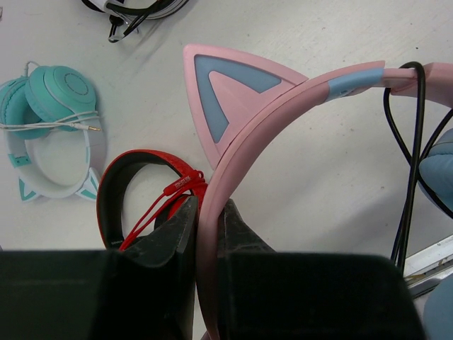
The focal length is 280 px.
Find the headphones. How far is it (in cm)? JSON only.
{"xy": [54, 98], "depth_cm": 34.2}
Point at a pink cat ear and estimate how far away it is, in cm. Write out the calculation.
Location: (231, 84)
Edges: (186, 46), (254, 116)
Span in the image = √((254 − 186)² + (116 − 46)²) = 98 px
True span ≈ 4.1 cm
Distance from the camera = focal length × true span / span in the image = 280 × 4.1 / 98 = 11.7 cm
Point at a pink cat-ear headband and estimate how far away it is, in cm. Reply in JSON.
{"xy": [245, 97], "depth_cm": 11.7}
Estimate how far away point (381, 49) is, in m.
0.27
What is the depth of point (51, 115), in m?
0.35
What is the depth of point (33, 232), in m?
0.47
